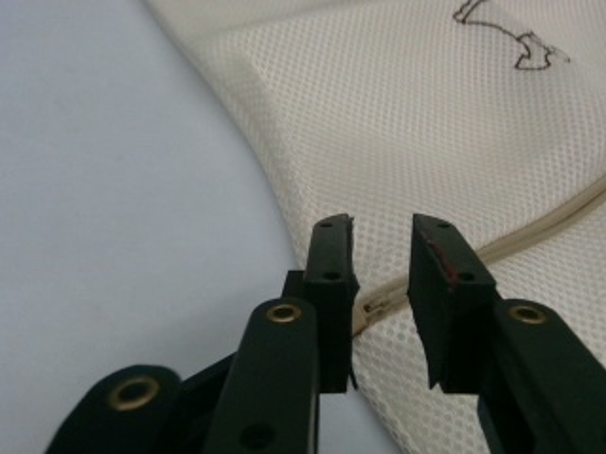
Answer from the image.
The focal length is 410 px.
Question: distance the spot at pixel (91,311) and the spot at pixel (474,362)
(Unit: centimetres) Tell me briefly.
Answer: About 15.4cm.

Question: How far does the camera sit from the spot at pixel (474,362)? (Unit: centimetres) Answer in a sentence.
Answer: The spot at pixel (474,362) sits about 7.9cm away.

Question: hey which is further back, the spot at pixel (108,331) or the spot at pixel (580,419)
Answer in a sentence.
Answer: It's the spot at pixel (108,331).

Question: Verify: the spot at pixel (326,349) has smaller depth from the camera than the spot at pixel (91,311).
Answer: yes

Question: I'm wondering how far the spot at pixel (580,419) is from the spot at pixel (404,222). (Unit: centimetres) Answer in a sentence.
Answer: I get 14.1cm.

